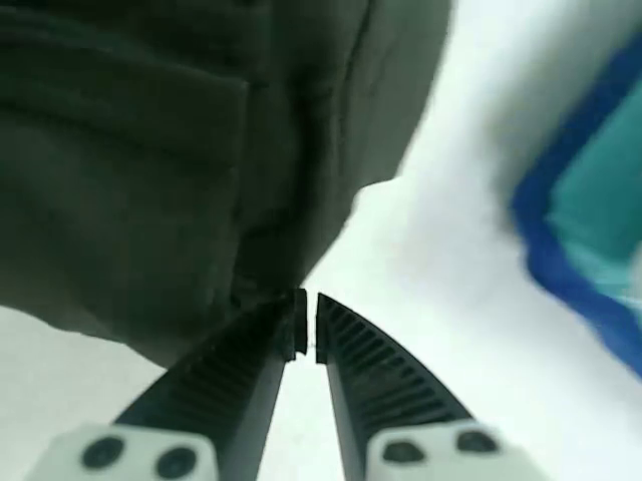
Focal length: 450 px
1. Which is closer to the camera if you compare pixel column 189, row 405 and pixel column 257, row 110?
I'd say pixel column 189, row 405.
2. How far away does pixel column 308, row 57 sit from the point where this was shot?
Maybe 11.4 centimetres.
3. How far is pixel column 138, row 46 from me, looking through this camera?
It's 11.3 centimetres away.
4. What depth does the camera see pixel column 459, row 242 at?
It's about 14.7 centimetres away.
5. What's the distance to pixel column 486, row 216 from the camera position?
14.5 centimetres or so.
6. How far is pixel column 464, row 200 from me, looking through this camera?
That's 14.3 centimetres.
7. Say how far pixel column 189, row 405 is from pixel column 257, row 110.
7.5 centimetres
